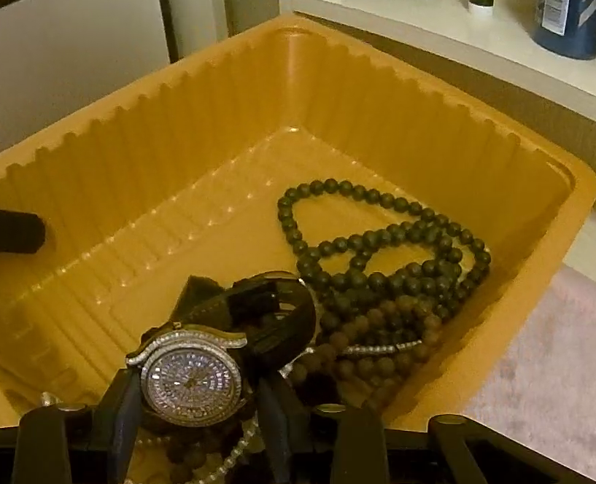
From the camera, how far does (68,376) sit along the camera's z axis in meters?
0.236

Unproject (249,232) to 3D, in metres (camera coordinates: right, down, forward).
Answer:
(-0.026, -0.005, 0.297)

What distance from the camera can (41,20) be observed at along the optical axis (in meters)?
0.471

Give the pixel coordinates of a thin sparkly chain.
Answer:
(202,481)

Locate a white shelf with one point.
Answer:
[566,92]

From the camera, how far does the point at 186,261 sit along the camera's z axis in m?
0.285

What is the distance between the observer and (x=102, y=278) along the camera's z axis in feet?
0.921

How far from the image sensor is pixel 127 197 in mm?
300

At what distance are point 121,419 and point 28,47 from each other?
0.502m

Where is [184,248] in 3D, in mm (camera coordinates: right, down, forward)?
(-61, 3, 292)

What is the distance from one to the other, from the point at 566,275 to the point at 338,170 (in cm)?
14.7

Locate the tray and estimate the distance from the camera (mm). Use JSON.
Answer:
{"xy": [559, 216], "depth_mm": 224}

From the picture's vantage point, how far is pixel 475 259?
0.275 m

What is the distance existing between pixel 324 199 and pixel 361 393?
0.124 metres

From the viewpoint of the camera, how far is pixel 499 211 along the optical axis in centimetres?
26.7

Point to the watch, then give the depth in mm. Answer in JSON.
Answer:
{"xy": [195, 382], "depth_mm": 119}

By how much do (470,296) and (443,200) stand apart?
0.190ft

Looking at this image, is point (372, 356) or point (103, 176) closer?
point (372, 356)

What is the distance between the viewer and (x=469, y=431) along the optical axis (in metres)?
0.085

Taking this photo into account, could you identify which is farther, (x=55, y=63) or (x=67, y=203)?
(x=55, y=63)
